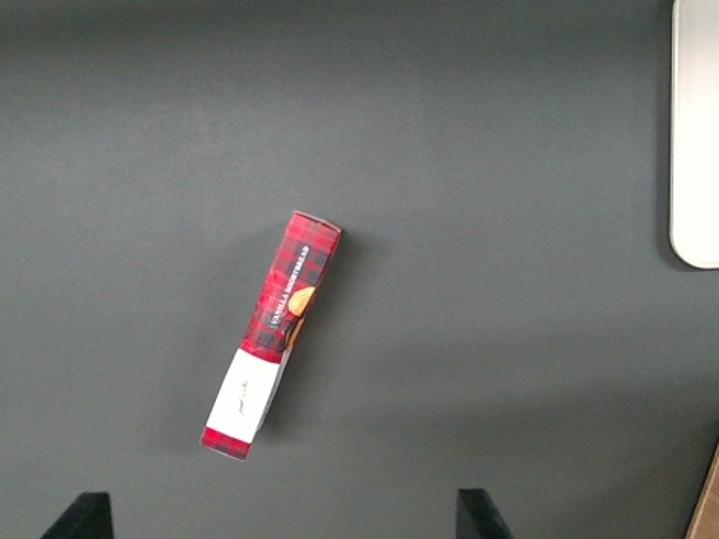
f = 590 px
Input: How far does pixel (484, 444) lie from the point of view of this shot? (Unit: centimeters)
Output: 56.4 centimeters
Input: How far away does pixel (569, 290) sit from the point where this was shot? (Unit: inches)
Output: 21.8 inches
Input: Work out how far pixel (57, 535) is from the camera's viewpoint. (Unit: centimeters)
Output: 11.2 centimeters
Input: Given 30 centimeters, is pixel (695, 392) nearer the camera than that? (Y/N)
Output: N
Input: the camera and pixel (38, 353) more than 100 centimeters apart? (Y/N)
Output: N
